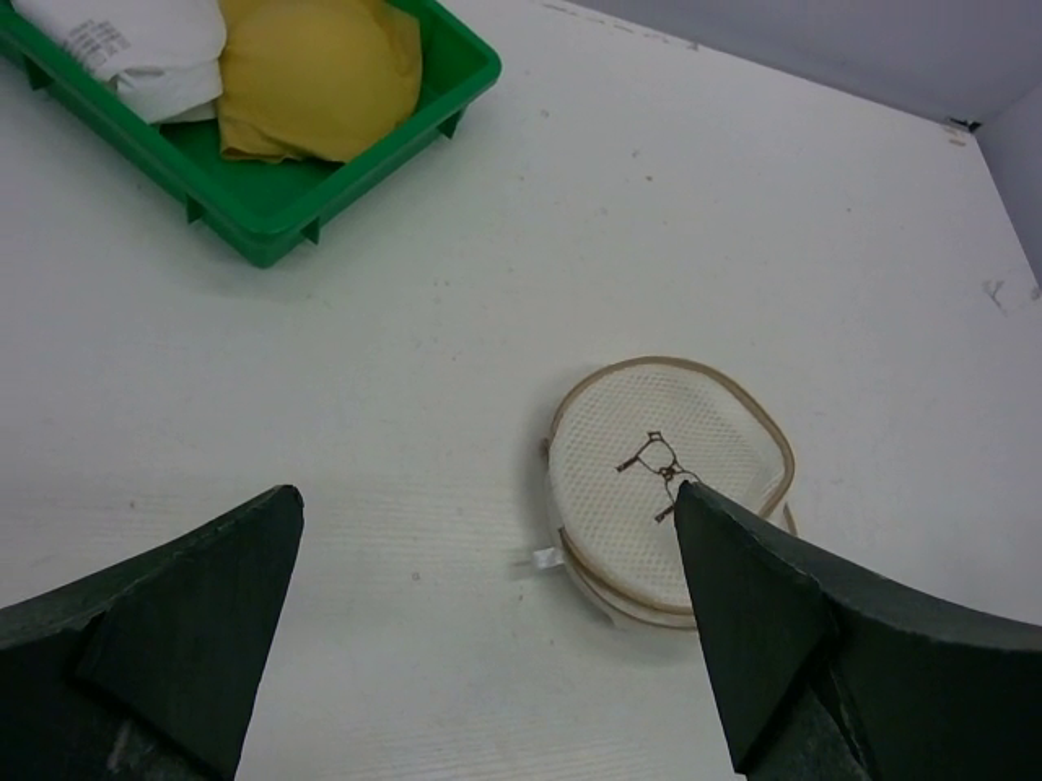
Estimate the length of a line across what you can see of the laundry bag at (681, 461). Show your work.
Actual size: about 17.0 cm
Edges: (564, 572), (750, 397)
Size in pixels = sqrt((750 - 564)^2 + (572 - 397)^2) = 255 px
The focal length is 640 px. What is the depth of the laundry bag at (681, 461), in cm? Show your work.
Depth = focal length * actual size / size in pixels = 640 * 17.0 / 255 = 42.7 cm
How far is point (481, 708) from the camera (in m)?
0.353
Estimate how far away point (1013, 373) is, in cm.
65.9
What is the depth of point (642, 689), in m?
0.390
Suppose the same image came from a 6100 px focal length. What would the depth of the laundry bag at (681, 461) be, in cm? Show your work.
Depth = focal length * actual size / size in pixels = 6100 * 17.0 / 255 = 406.7 cm
